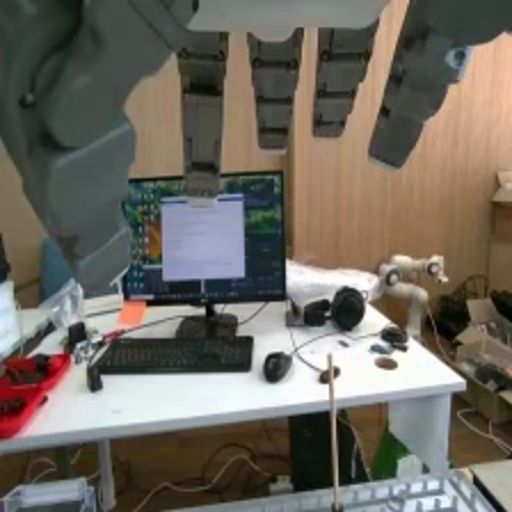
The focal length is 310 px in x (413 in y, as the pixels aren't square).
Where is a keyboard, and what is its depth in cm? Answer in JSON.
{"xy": [177, 357], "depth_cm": 88.6}
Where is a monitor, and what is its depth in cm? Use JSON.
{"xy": [206, 245], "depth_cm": 103.6}
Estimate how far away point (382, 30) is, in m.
2.611
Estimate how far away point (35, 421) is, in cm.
68.2
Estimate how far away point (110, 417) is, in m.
0.688
